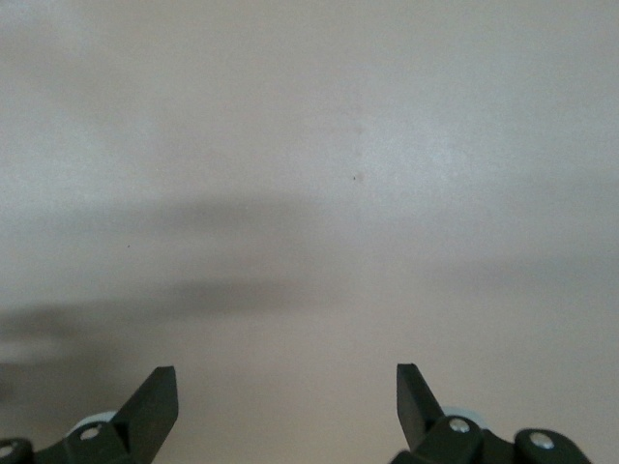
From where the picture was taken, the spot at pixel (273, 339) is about 16.0 inches away.
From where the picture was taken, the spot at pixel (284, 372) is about 16.2 inches away.
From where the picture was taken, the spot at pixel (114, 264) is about 15.6 inches away.
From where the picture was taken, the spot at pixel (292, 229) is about 15.5 inches away.
